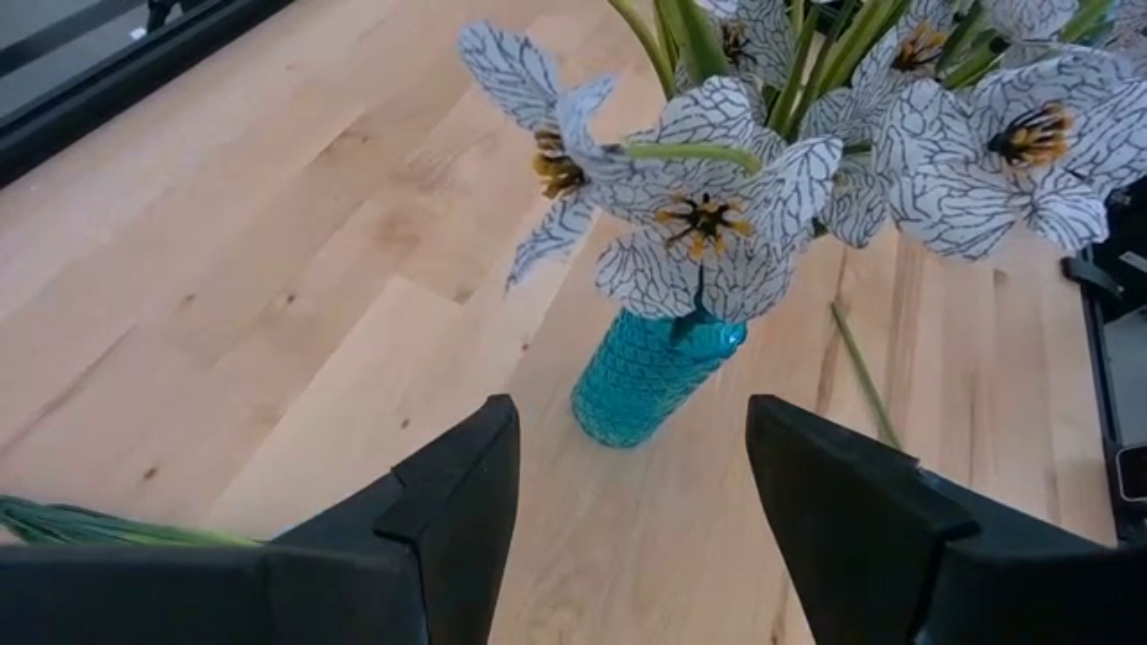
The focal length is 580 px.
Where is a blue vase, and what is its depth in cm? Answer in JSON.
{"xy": [651, 364], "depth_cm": 26.3}
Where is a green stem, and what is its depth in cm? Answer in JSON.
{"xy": [882, 412], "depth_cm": 40.5}
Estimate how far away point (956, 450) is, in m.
0.405
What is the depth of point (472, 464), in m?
0.075
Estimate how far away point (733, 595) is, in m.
0.314
